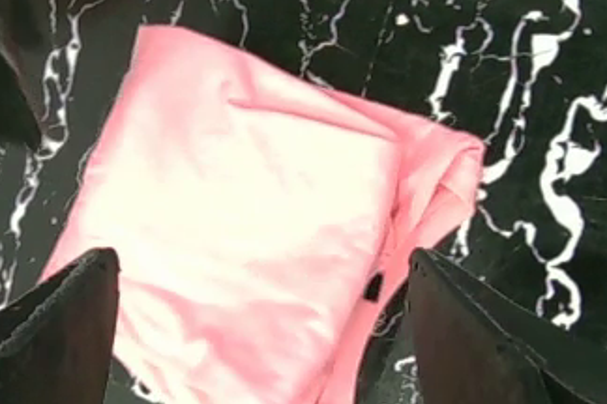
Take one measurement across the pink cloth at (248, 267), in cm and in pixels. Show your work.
True span ≈ 18.8 cm
Opposite edges: (76, 198), (375, 319)
Span in pixels = sqrt((375 - 76)^2 + (319 - 198)^2) = 323 px
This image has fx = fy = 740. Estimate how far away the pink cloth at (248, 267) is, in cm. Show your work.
Depth = focal length * true span / span in pixels = 740 * 18.8 / 323 = 43.1 cm
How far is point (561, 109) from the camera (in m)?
0.379
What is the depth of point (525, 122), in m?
0.384
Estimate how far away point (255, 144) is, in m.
0.400
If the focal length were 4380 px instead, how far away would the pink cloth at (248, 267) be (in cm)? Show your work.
Depth = focal length * true span / span in pixels = 4380 * 18.8 / 323 = 254.9 cm
